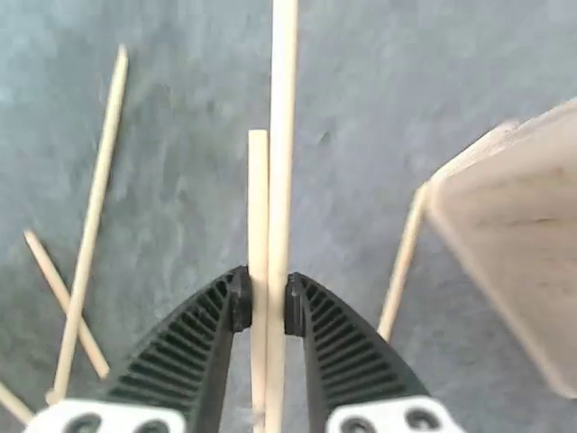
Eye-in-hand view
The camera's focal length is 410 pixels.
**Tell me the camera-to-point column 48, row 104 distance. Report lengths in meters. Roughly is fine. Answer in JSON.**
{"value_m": 0.21}

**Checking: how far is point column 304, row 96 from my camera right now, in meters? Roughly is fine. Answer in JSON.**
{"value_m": 0.22}

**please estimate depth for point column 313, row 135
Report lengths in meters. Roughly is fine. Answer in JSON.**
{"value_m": 0.22}

